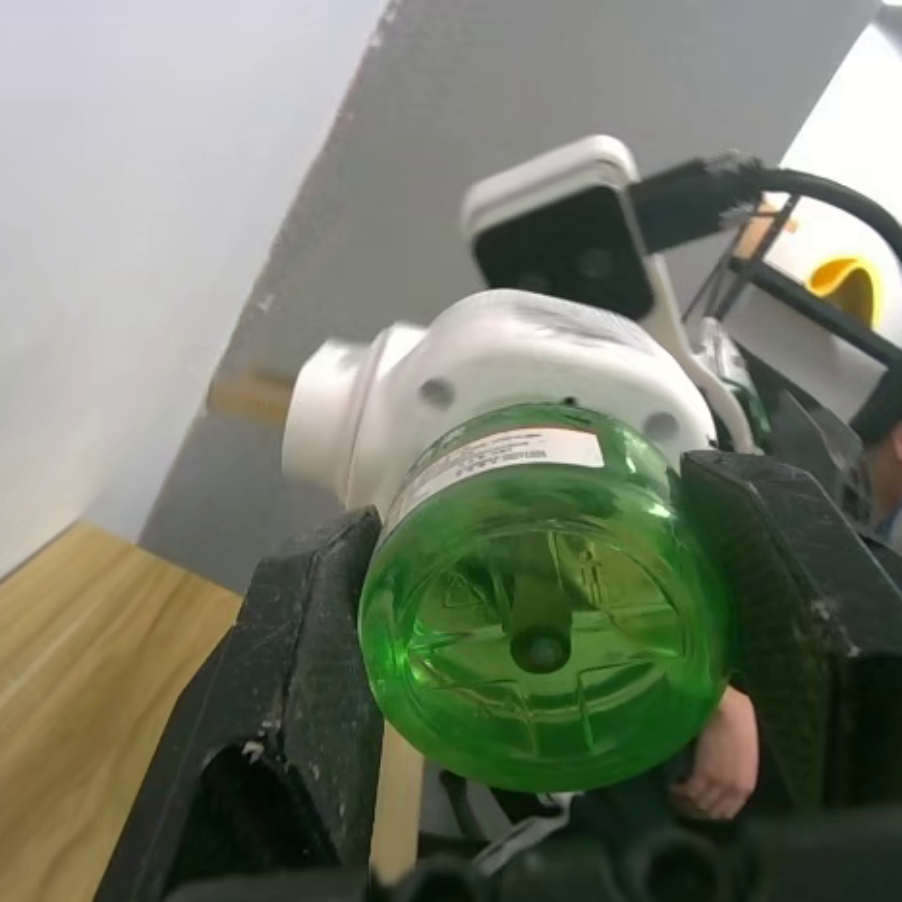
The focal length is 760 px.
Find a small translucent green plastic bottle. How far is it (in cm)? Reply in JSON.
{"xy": [545, 626], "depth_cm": 9.0}
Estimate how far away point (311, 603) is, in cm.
8.0
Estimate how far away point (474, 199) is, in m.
0.190
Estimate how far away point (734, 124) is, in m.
0.535
